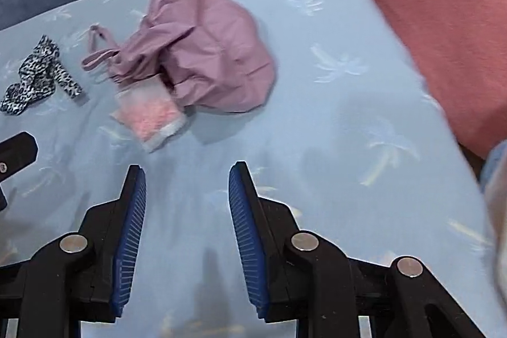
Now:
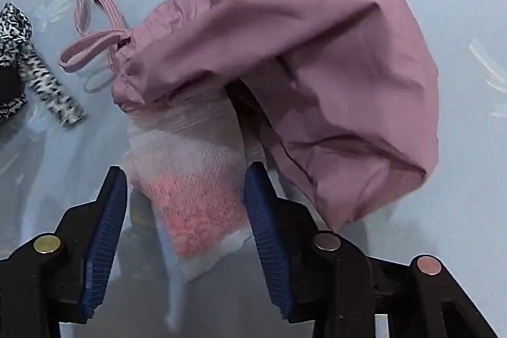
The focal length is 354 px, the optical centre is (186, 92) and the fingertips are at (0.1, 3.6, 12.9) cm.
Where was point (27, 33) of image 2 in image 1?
[56, 53]
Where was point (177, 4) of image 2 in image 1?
[140, 33]
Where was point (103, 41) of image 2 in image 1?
[104, 55]
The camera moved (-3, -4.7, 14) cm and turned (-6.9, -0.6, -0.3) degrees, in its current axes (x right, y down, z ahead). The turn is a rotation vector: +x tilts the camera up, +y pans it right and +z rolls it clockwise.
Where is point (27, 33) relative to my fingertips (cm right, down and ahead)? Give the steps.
In image 1: (56, 53)
Lens distortion: too large to triangulate
Depth ≈ 21.8 cm
Right of the camera ≈ -10.7 cm
Down from the camera ≈ -3.9 cm
From the fingertips = (right, down, depth) - fingertips = (-10.7, -3.9, 21.8) - (0.1, 3.6, 12.9) = (-10.8, -7.5, 8.9) cm
Between the fingers? no
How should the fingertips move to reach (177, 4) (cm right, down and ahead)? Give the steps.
In image 1: (140, 33)
Lens distortion: small
With the camera's turn undone = (140, 33) rotated by (6.9, 0.6, 0.3) degrees = (143, -12)
Shift in x = 143 - 177 = -34 px
Pixels from centre = 143 - 186 = -43 px
Depth = (focal length × move right - pixels from centre × move ahead) / shift = (354 × (-3) - (-43) × 14) / (-34) = (-1062 - (-602)) / (-34) = -460 / (-34) = 13.5 cm
Right of the camera = (x - centre x) × depth / focal length = (177 - 186) × 13.5 / 354 = -0.3 cm
Down from the camera = (y - centre y) × depth / focal length = (4 - 92) × 13.5 / 354 = -3.4 cm
From the fingertips = (right, down, depth) - fingertips = (-0.3, -3.4, 13.5) - (0.1, 3.6, 12.9) = (-0.4, -7.0, 0.6) cm
Between the fingers? no
